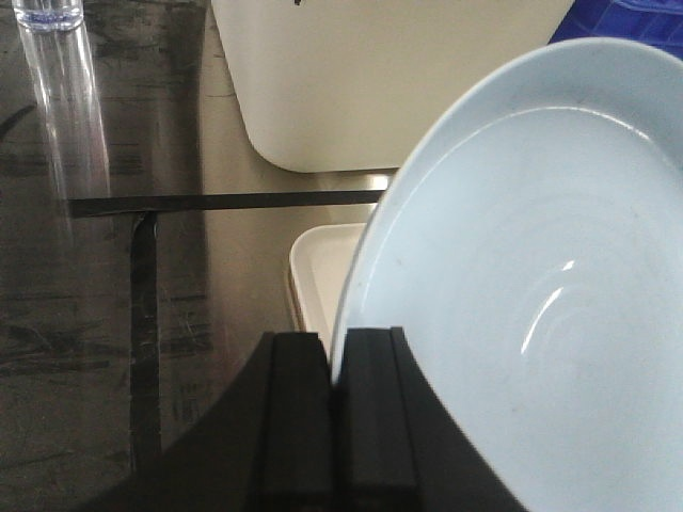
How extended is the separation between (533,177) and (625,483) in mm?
102

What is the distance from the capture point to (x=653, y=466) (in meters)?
0.172

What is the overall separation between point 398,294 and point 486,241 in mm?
33

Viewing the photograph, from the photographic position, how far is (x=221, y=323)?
0.350m

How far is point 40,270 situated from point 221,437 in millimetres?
324

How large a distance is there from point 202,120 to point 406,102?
0.193m

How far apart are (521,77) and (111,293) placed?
0.968ft

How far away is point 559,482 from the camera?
0.160m

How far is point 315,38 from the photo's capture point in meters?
0.335

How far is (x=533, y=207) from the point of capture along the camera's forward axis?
0.161m

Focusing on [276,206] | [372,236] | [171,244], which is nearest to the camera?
[372,236]

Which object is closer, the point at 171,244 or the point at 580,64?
the point at 580,64

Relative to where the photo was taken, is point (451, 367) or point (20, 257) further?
point (20, 257)

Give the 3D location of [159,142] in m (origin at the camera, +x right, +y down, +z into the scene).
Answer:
(-0.148, -0.079, 0.449)

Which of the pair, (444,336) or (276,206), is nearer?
(444,336)

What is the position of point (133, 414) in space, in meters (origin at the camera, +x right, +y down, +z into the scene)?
(-0.114, 0.103, 0.303)

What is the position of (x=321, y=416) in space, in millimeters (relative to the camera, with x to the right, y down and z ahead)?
(-2, 30, 88)

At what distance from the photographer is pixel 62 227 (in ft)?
1.228

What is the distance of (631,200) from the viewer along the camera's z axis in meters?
0.176

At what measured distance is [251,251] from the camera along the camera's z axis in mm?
393

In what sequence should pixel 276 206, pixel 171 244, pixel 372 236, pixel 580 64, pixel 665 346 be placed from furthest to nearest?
pixel 276 206, pixel 171 244, pixel 665 346, pixel 580 64, pixel 372 236

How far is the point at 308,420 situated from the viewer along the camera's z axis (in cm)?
8.6

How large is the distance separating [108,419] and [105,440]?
11 mm
